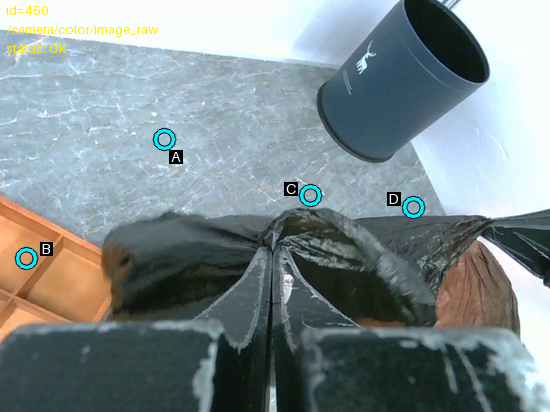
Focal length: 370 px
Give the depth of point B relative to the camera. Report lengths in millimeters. About 445 mm
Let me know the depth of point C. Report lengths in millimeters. About 705 mm
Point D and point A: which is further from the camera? Point D
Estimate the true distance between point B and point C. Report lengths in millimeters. About 457 mm
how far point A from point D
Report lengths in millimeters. About 552 mm
